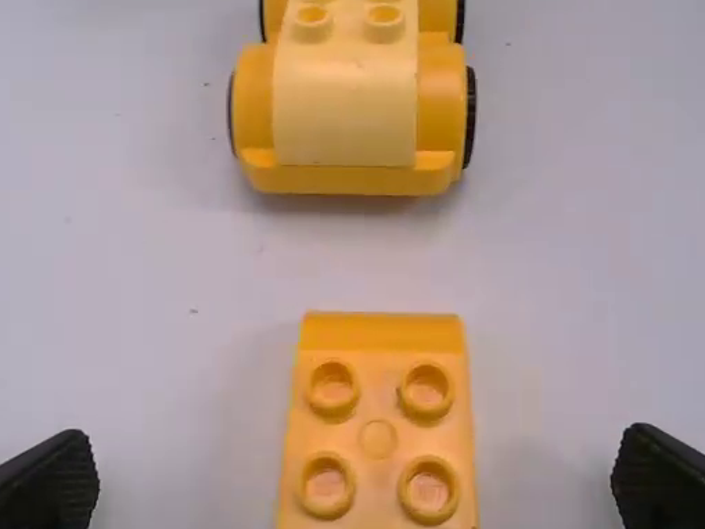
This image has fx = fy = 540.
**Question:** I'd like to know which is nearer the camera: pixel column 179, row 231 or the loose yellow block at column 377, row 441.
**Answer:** The loose yellow block at column 377, row 441

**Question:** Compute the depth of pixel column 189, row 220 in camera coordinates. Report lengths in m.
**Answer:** 0.145 m

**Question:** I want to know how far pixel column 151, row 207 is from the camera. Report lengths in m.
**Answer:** 0.148 m

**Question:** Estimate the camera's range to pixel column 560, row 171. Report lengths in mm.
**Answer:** 151 mm

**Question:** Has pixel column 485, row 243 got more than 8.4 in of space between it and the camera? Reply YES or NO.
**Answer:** NO

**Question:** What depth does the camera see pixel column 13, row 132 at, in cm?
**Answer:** 16.7 cm

